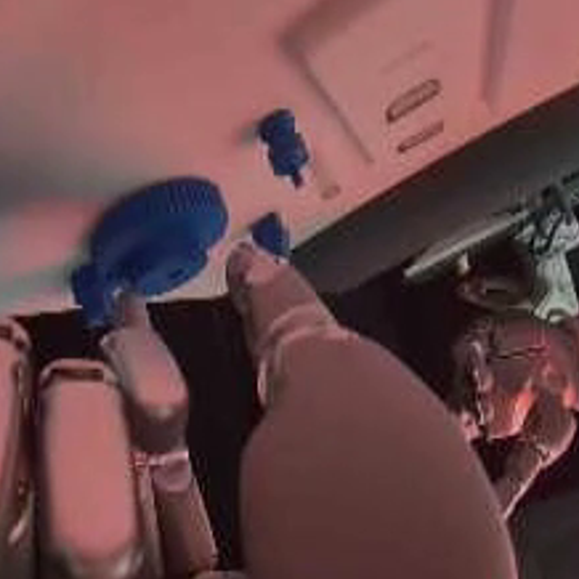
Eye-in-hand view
Operator: How far back from the point at column 397, row 14 is the blue gear at column 155, row 232 along the optical axis?
Robot: The blue gear at column 155, row 232 is farther by 3.5 centimeters.
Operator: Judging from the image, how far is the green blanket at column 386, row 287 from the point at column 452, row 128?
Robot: I don't see a green blanket.
Operator: I need to know: is the point at column 41, row 298 nearer the camera than the point at column 59, row 107 is?
Robot: no
Operator: Farther one, the point at column 88, row 120 or the point at column 27, row 250?
Robot: It's the point at column 27, row 250.
